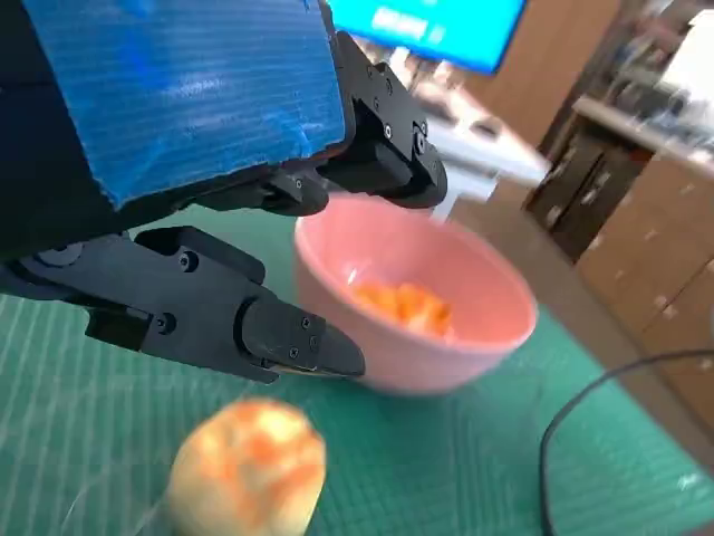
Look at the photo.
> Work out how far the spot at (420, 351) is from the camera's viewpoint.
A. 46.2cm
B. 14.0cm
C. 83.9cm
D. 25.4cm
D
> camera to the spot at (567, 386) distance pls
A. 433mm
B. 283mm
A
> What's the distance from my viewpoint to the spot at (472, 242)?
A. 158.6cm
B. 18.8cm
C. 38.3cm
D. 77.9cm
C
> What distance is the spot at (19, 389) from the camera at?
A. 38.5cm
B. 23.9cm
B
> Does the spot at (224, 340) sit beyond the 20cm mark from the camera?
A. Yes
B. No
B
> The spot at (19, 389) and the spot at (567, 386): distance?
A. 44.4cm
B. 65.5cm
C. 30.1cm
A
